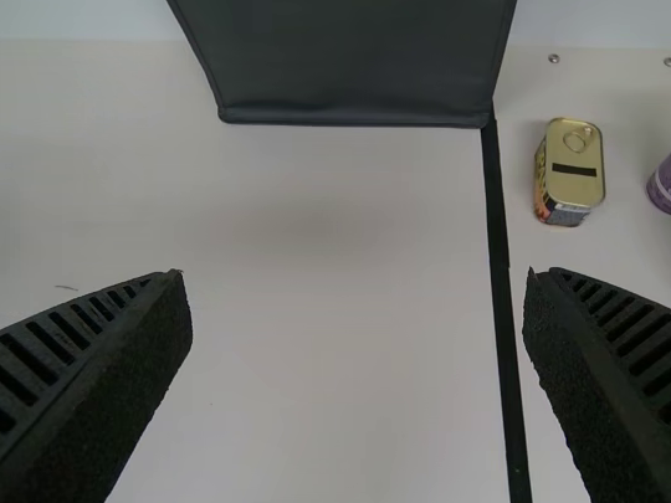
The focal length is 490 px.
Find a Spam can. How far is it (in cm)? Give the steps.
Location: (569, 158)
Endpoints: (569, 119), (569, 226)
Span in pixels = 226 - 119 = 107 px
True span ≈ 10.9 cm
Distance from the camera = focal length × true span / span in pixels = 490 × 10.9 / 107 = 49.9 cm
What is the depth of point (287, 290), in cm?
45.6
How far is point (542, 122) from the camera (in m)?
0.55
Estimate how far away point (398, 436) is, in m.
0.40
